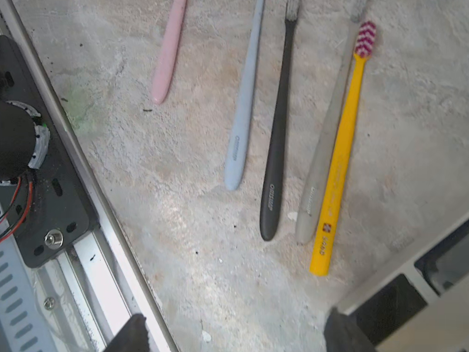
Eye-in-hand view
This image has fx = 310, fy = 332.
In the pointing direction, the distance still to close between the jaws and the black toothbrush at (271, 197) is 14 cm.
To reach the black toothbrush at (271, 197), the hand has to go right.
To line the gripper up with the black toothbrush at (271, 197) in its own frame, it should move 2 cm right and 5 cm down.
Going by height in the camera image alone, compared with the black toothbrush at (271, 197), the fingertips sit lower.
